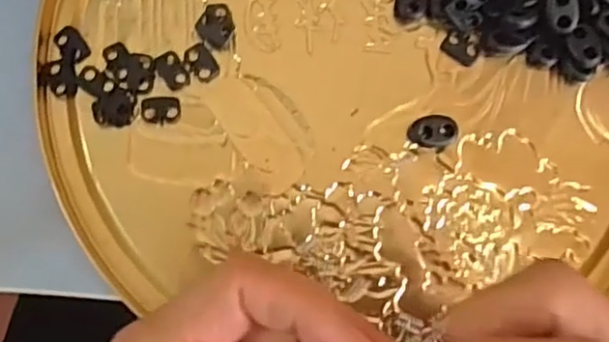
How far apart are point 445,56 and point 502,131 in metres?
0.04

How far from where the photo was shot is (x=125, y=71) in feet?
0.96

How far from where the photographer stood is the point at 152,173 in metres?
0.29

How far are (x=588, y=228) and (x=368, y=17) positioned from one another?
142 millimetres

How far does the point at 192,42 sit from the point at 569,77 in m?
0.18

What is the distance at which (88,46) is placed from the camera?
0.29m

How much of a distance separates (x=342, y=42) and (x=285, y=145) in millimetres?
58

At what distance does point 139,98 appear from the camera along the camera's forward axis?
291 mm

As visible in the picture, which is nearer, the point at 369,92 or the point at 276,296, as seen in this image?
the point at 276,296

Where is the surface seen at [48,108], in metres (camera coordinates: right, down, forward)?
(-0.118, -0.029, 0.283)

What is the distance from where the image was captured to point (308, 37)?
30.8 cm

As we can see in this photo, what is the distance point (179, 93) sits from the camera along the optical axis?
0.30 m

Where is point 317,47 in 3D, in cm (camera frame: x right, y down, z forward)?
(0.6, -6.0, 30.9)

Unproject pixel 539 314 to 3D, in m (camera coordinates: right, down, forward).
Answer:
(0.066, 0.040, 0.190)

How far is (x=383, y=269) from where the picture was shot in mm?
297

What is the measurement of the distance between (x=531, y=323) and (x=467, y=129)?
0.13 m

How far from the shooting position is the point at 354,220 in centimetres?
29.8

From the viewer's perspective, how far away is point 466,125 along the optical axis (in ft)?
1.01

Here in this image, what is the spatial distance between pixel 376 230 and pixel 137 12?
6.07 inches

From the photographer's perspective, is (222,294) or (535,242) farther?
(535,242)

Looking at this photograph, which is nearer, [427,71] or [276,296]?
[276,296]
